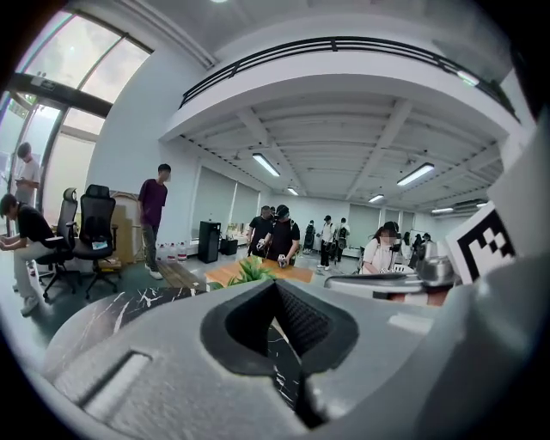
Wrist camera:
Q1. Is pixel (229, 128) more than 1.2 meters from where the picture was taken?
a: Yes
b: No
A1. a

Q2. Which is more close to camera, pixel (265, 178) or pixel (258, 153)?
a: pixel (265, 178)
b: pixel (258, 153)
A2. b

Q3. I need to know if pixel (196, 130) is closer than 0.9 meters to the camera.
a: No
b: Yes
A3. a

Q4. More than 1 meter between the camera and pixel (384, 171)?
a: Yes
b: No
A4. a

